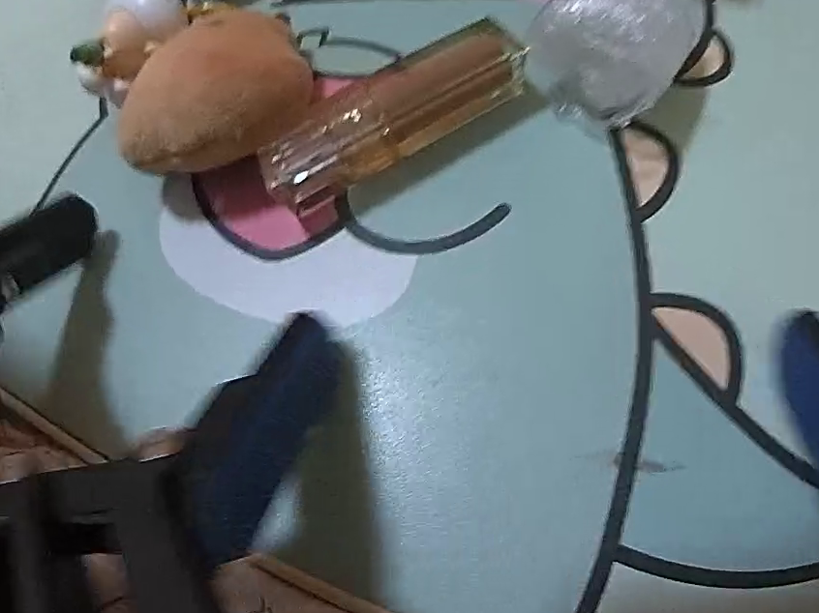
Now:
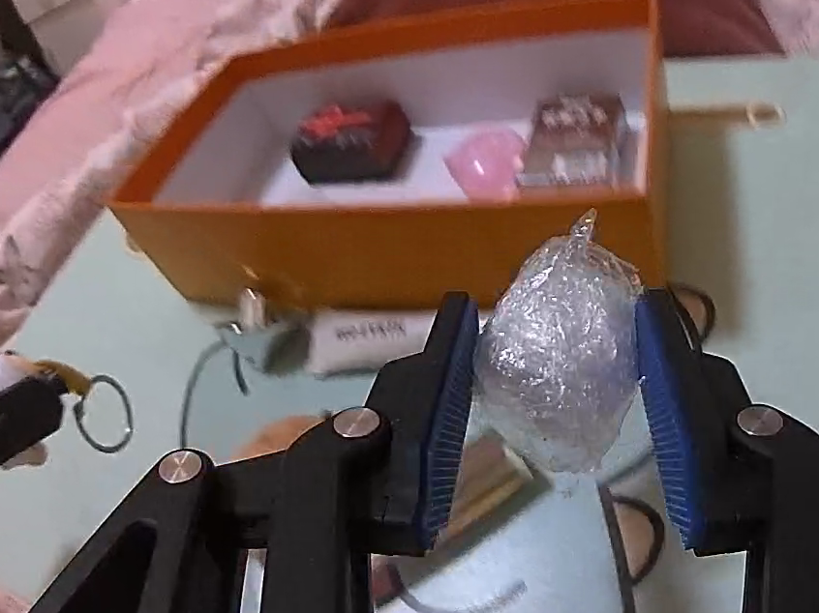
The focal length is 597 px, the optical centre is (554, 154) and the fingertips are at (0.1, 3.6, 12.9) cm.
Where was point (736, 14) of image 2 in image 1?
out of view
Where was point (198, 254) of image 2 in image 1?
out of view
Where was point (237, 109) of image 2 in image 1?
out of view
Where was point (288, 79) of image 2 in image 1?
out of view
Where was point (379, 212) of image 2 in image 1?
out of view
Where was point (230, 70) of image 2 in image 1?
out of view
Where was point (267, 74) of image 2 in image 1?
out of view
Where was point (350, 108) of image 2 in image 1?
out of view
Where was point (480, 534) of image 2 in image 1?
[453, 153]
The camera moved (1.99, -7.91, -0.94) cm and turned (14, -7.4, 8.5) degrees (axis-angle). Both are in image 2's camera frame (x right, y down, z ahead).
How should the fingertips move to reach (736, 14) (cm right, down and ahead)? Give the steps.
Same point in image 1: out of view, so can't triangulate
Estimated depth ≈ 33.9 cm
Right of the camera ≈ 10.9 cm
Down from the camera ≈ -8.4 cm
Offset = (right, down, depth) − fingertips = (10.9, -8.4, 33.9) − (0.1, 3.6, 12.9) = (10.8, -12.0, 21.0) cm
Would the fingertips close on that exact spot? no
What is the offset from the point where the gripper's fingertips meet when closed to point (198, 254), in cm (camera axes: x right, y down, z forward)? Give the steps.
Same point in image 1: out of view, so can't triangulate
Estimated depth ≈ 21.9 cm
Right of the camera ≈ -15.2 cm
Down from the camera ≈ 4.3 cm
Offset = (right, down, depth) − fingertips = (-15.2, 4.3, 21.9) − (0.1, 3.6, 12.9) = (-15.3, 0.7, 9.0) cm
Would the fingertips close on that exact spot? no
